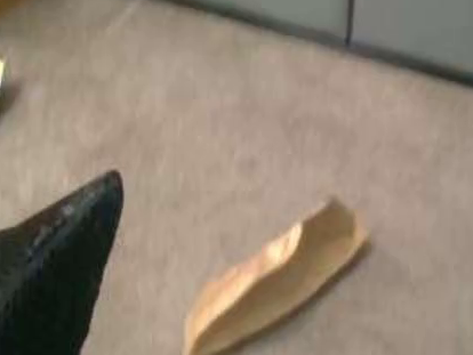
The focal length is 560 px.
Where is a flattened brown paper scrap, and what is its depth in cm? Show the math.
Pixel: (274, 279)
Endpoints: (183, 345), (361, 223)
Size in the image = √((361 - 183)² + (345 - 223)²) = 216 px
Real size ≈ 22.3 cm
Distance from the camera = focal length × real size / size in the image = 560 × 22.3 / 216 = 57.8 cm
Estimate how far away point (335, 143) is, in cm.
75.4
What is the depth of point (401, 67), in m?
0.894
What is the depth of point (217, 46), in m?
0.902
